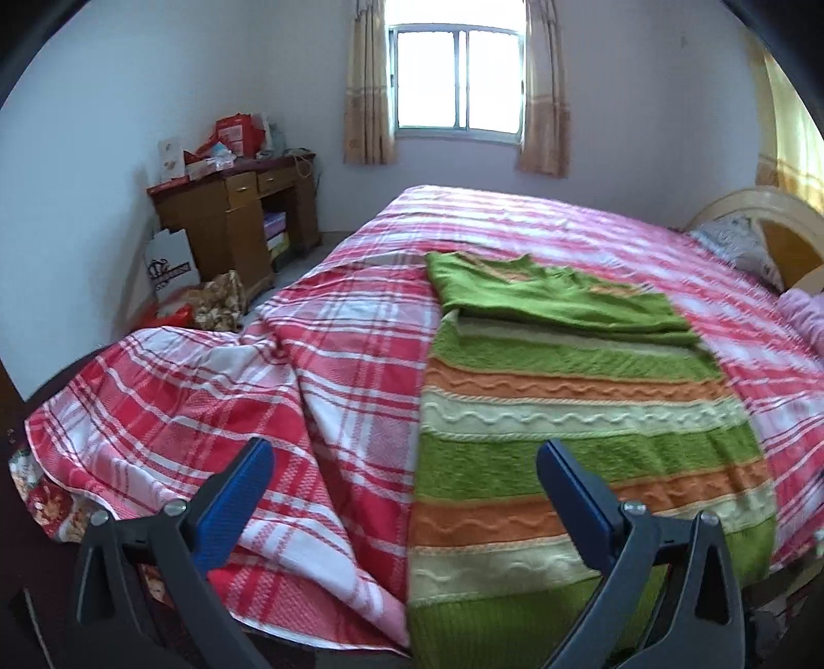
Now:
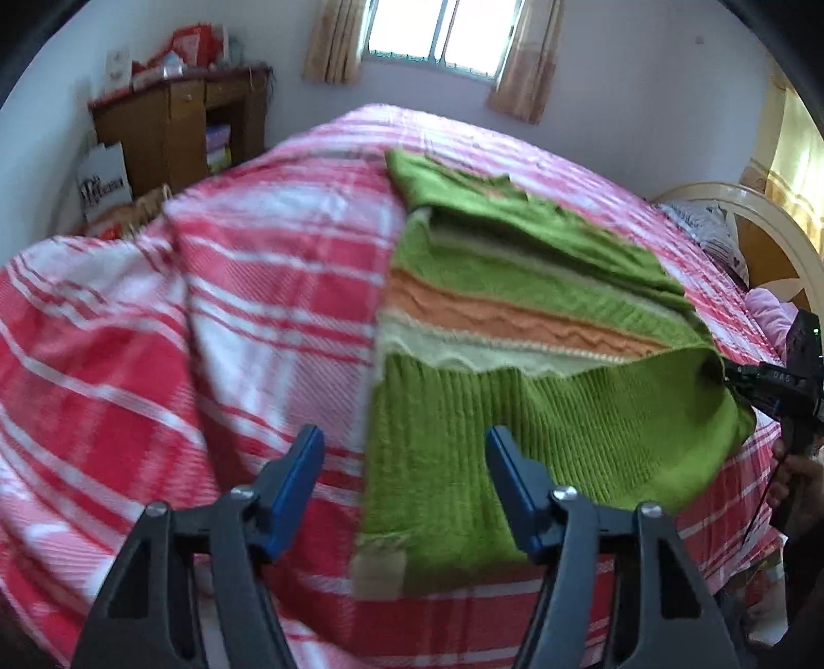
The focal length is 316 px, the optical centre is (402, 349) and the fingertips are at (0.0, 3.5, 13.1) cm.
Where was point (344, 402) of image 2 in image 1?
[402, 443]
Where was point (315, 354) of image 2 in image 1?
[384, 416]
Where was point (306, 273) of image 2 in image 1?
[374, 364]
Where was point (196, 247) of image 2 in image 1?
[298, 348]
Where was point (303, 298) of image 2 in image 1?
[374, 382]
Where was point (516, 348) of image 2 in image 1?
[515, 404]
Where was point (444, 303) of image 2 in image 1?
[466, 378]
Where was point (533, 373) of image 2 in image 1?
[527, 419]
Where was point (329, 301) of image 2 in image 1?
[391, 383]
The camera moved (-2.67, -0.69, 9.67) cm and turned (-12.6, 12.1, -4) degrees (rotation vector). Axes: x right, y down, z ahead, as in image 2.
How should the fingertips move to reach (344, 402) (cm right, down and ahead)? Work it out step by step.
In image 1: (402, 443)
Lens distortion: small
With the camera's turn undone = (402, 443) rotated by (12.6, -12.1, 4) degrees = (331, 370)
Parallax in y = 370 - 402 = -32 px
Pixels from centre = 370 - 349 = 21 px
Depth = (focal length * move down - pixels from centre * move ahead) / parallax = (316 * (-0.69) - 21 * 9.67) / (-32) = (-218.04 - 203.07) / (-32) = -421.11 / (-32) = 13.2 cm
Right of the camera = (x - centre x) * depth / focal length = (344 - 402) * 13.2 / 316 = -2.4 cm
Down from the camera = (y - centre y) * depth / focal length = (402 - 349) * 13.2 / 316 = 2.2 cm
From the fingertips = (right, down, depth) - fingertips = (-2.4, 2.2, 13.2) - (0.0, 3.5, 13.1) = (-2.4, -1.3, 0.1) cm
Between the fingers? maybe
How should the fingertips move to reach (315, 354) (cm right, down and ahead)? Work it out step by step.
In image 1: (384, 416)
Lens distortion: small
With the camera's turn undone = (384, 416) rotated by (12.6, -12.1, 4) degrees = (314, 343)
Parallax in y = 343 - 354 = -11 px
Pixels from centre = 343 - 349 = -6 px
Depth = (focal length * move down - pixels from centre * move ahead) / parallax = (316 * (-0.69) - (-6) * 9.67) / (-11) = (-218.04 - (-58.02)) / (-11) = -160.02 / (-11) = 14.5 cm
Right of the camera = (x - centre x) * depth / focal length = (315 - 402) * 14.5 / 316 = -4.0 cm
Down from the camera = (y - centre y) * depth / focal length = (354 - 349) * 14.5 / 316 = 0.2 cm
From the fingertips = (right, down, depth) - fingertips = (-4.0, 0.2, 14.5) - (0.0, 3.5, 13.1) = (-4.0, -3.3, 1.4) cm
Between the fingers? no
